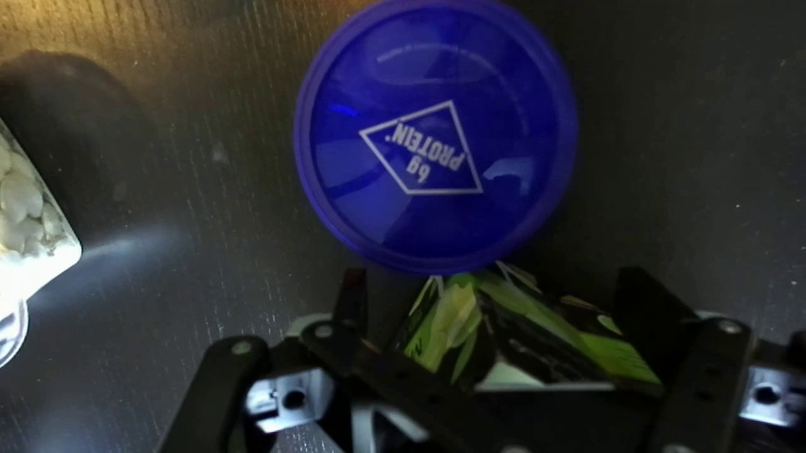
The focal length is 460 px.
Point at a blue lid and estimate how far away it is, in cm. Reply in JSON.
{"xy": [435, 128], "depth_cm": 14.2}
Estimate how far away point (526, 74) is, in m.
0.136
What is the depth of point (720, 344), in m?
0.107
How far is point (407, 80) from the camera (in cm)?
13.9
